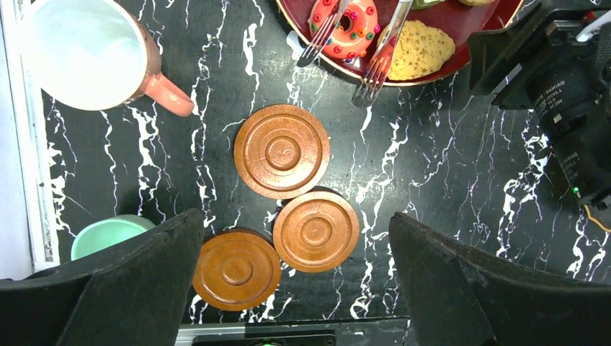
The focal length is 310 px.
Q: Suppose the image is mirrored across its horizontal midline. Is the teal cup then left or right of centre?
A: Left
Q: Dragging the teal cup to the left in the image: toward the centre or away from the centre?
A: Away from the centre
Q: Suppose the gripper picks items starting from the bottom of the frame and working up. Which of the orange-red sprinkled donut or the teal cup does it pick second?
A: The orange-red sprinkled donut
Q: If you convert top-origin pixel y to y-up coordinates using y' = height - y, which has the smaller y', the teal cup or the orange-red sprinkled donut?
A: The teal cup
